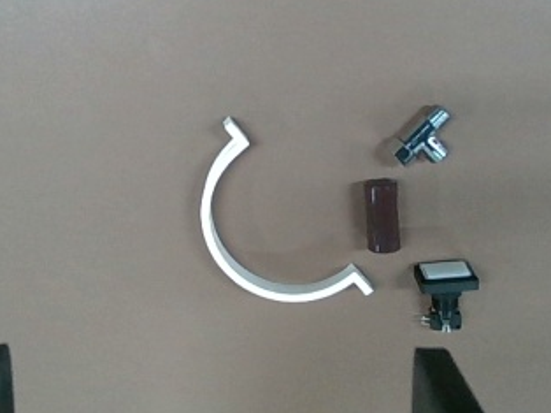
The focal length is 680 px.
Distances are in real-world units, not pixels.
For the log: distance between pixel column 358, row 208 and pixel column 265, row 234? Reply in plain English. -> Somewhere around 8.7 cm.
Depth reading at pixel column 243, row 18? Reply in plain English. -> Roughly 57.4 cm from the viewpoint.
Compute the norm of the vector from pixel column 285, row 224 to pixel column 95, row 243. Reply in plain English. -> 17.4 cm or so.
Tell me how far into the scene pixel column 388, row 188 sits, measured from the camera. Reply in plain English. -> I'd say 59.4 cm.
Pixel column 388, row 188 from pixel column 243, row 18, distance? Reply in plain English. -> Somewhere around 19.4 cm.
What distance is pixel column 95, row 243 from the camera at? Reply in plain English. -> Pixel column 95, row 243 sits about 62.4 cm away.
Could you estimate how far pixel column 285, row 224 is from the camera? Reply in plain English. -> I'd say 62.3 cm.
